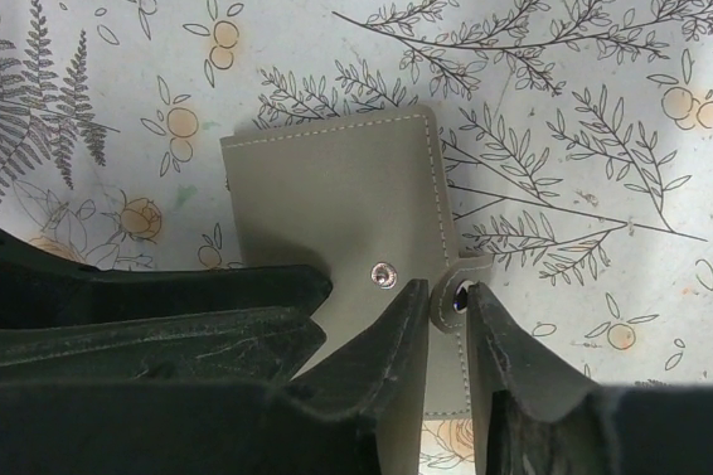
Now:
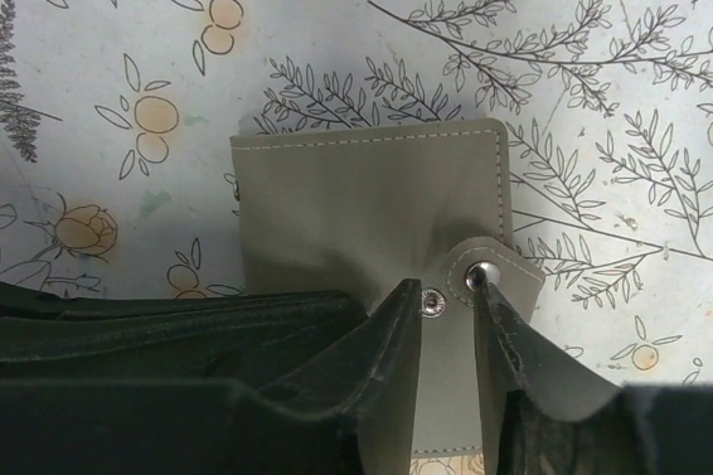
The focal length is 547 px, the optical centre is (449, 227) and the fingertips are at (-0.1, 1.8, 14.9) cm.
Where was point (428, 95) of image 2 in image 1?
[389, 88]
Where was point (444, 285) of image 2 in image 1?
[394, 259]
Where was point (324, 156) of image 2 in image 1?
[290, 148]
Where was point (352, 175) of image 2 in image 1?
[314, 164]
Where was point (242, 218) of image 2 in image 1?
[234, 206]
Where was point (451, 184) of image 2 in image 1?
[392, 167]
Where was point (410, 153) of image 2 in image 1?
[354, 140]
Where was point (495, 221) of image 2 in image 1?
[431, 198]
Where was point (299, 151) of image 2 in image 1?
[271, 145]
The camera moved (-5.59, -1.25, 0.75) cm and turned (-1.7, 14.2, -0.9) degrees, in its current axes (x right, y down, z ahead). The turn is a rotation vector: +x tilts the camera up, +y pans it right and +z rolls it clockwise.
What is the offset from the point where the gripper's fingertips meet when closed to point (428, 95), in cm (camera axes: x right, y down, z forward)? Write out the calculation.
In image 1: (389, 88)
Lens distortion: small
With the camera's turn undone = (389, 88) rotated by (1.7, -14.2, 0.9) degrees = (246, 59)
Parallax in x = 246 - 428 = -182 px
Pixels from centre = 246 - 449 = -203 px
Depth = (focal length * move right - pixels from centre * move ahead) / parallax = (547 * (-5.59) - (-203) * 0.75) / (-182) = (-3057.73 - (-152.25)) / (-182) = -2905.48 / (-182) = 16.0 cm
Right of the camera = (x - centre x) * depth / focal length = (428 - 449) * 16.0 / 547 = -0.6 cm
Down from the camera = (y - centre y) * depth / focal length = (95 - 227) * 16.0 / 547 = -3.9 cm
Offset = (right, down, depth) - fingertips = (-0.6, -3.9, 16.0) - (-0.1, 1.8, 14.9) = (-0.5, -5.7, 1.1) cm
Between the fingers? no
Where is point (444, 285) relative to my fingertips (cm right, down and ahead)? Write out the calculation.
In image 1: (394, 259)
Lens distortion: small
With the camera's turn undone = (394, 259) rotated by (1.7, -14.2, 0.9) degrees = (250, 242)
Parallax in x = 250 - 444 = -194 px
Pixels from centre = 250 - 449 = -199 px
Depth = (focal length * move right - pixels from centre * move ahead) / parallax = (547 * (-5.59) - (-199) * 0.75) / (-194) = (-3057.73 - (-149.25)) / (-194) = -2908.48 / (-194) = 15.0 cm
Right of the camera = (x - centre x) * depth / focal length = (444 - 449) * 15.0 / 547 = -0.1 cm
Down from the camera = (y - centre y) * depth / focal length = (285 - 227) * 15.0 / 547 = 1.6 cm
Offset = (right, down, depth) - fingertips = (-0.1, 1.6, 15.0) - (-0.1, 1.8, 14.9) = (0.0, -0.2, 0.1) cm
Between the fingers? yes
